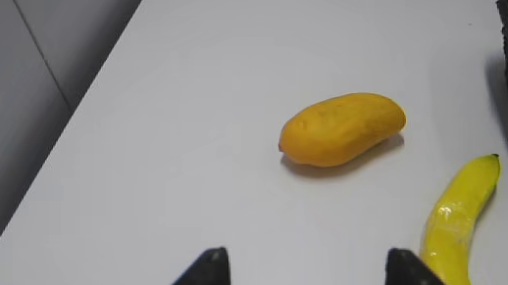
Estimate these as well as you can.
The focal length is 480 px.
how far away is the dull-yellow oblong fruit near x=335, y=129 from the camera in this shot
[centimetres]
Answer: 39.1 centimetres
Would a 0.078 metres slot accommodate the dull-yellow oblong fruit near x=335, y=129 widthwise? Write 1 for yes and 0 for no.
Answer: 1
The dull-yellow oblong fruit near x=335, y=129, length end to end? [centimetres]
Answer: 10.3 centimetres
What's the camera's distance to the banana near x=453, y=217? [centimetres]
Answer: 36.3 centimetres
